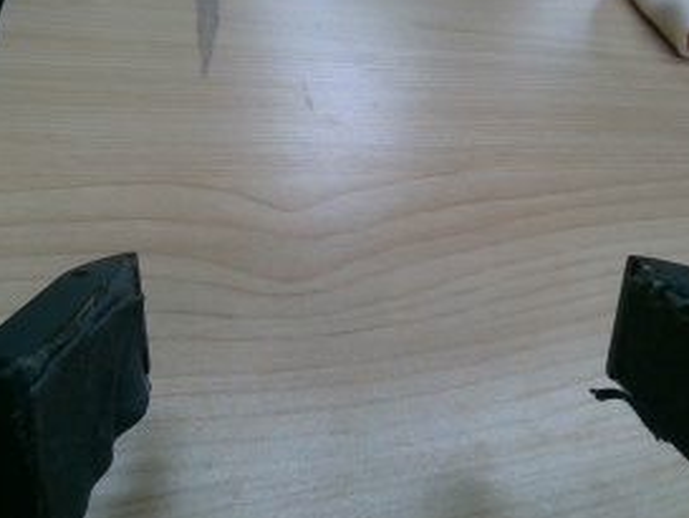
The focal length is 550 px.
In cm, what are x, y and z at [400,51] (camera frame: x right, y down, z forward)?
(2.1, -8.1, 21.6)

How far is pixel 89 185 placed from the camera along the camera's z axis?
0.467ft

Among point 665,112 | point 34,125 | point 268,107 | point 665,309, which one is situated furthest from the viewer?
point 665,112

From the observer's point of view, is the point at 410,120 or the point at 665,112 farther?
the point at 665,112

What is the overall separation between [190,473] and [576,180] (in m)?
0.148

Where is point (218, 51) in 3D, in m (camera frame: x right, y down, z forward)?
(-0.045, -0.073, 0.193)

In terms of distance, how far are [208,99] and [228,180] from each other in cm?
3.8

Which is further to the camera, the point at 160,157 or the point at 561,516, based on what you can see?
the point at 160,157

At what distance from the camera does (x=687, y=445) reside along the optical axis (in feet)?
0.261

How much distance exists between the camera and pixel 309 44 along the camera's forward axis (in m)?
0.208

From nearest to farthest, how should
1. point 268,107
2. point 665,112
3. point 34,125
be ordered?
1. point 34,125
2. point 268,107
3. point 665,112

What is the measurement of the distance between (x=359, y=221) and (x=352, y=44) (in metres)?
0.095

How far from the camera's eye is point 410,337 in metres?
0.131

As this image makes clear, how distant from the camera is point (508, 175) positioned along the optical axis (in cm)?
17.7

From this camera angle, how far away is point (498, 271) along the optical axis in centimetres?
15.0

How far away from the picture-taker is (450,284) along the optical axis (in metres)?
0.143

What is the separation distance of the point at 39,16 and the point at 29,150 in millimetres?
72

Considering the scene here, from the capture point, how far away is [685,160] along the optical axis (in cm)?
20.1

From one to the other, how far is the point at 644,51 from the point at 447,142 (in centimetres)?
13.5

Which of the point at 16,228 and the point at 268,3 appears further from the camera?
the point at 268,3

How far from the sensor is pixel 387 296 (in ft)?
0.450

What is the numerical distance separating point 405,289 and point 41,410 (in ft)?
0.309

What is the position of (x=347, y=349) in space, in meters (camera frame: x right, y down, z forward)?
(0.000, 0.021, 0.125)
